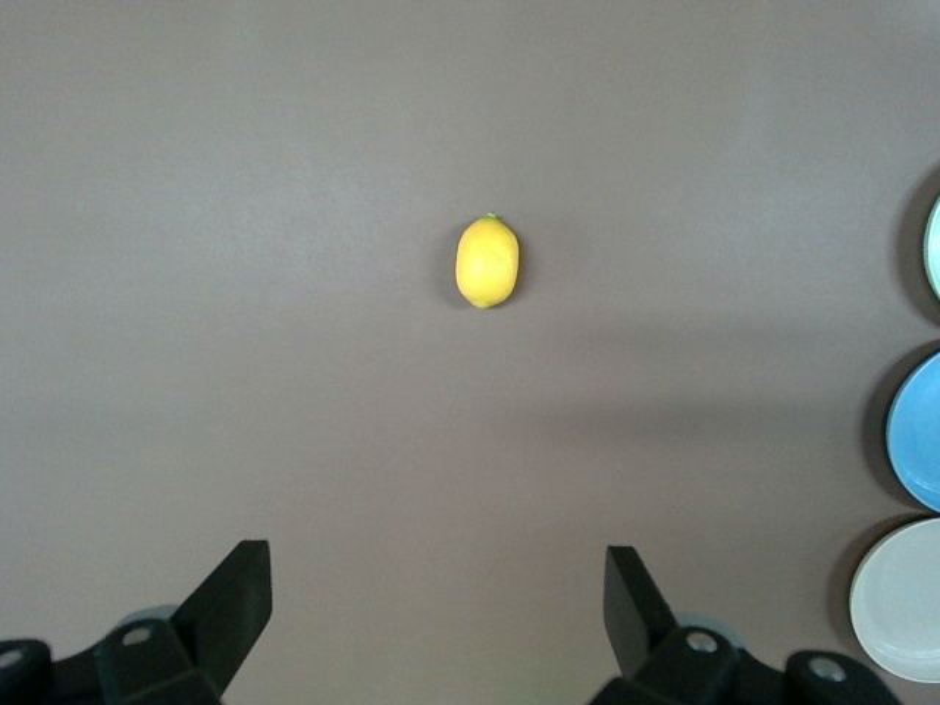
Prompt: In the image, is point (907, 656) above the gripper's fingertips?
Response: No.

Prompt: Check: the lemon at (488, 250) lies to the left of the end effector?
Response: no

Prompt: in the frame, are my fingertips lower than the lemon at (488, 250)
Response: Yes.

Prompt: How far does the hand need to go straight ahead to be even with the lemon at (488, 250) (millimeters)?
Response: 381 mm.

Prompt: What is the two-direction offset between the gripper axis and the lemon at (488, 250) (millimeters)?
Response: 22 mm to the right and 131 mm up.

